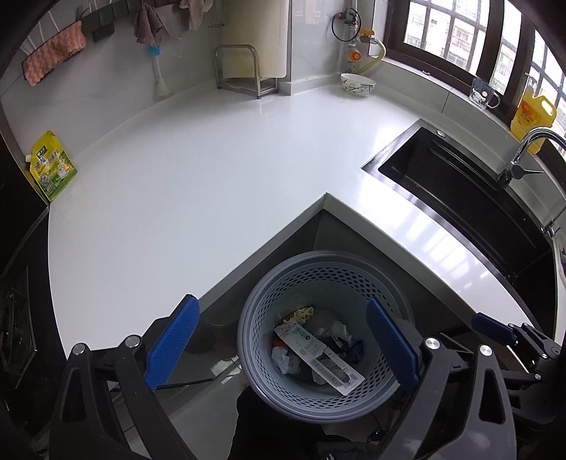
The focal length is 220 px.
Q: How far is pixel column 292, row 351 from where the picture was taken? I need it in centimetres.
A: around 43.3 centimetres
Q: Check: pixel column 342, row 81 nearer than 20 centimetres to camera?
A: no
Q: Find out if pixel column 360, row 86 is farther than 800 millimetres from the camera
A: no
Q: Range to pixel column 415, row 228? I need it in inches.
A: around 11.1 inches
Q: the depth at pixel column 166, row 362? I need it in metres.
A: around 0.071 metres
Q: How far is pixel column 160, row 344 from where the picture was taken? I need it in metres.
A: around 0.069 metres
